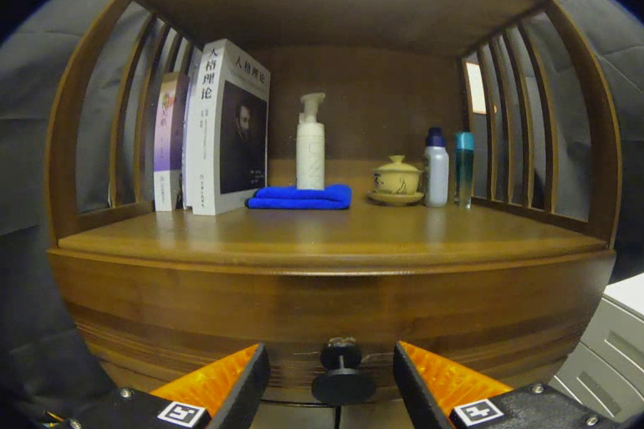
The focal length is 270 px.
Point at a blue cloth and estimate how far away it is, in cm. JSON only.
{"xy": [278, 197], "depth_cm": 36.1}
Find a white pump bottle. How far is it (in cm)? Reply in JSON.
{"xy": [311, 130], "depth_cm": 37.5}
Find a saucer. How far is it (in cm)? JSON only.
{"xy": [397, 199], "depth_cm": 38.0}
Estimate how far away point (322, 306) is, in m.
0.16
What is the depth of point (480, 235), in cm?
21.6
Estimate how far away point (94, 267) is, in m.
0.16
